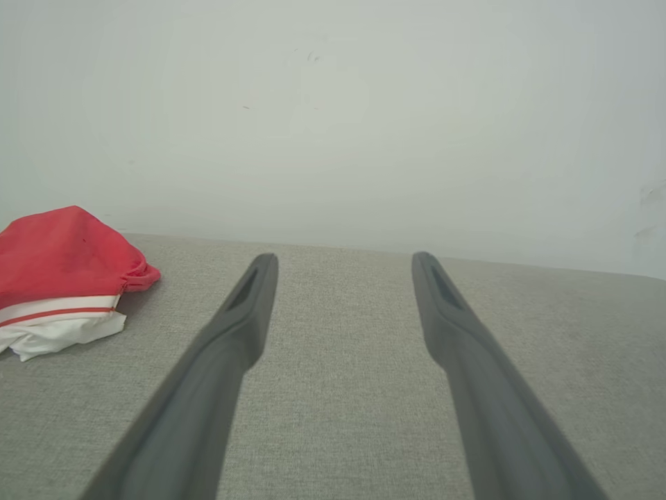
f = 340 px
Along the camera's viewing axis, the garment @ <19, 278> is 27cm out.
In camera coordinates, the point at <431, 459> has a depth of 23cm.
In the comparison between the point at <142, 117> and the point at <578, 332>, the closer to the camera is the point at <578, 332>.
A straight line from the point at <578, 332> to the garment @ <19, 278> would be 53cm long.
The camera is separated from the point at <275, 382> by 27cm.
